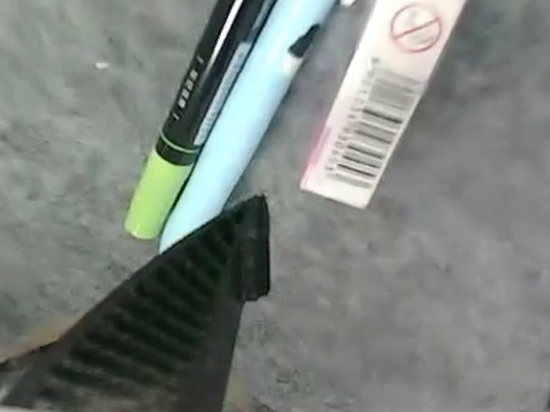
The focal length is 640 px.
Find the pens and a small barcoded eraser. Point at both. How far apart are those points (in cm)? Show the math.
Pens: at (284, 4), depth ≈ 12.9 cm
Small barcoded eraser: at (392, 81), depth ≈ 12.8 cm
Gap across the image ≈ 2.7 cm
Depth gap = 12.9 - 12.8 = 0.1 cm
Distance = sqrt(gap across the image^2 + depth gap^2) = sqrt(2.7^2 + 0.1^2) = 2.7 cm
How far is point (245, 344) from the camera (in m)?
0.183
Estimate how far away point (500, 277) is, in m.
0.168
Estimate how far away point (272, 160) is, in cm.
15.5
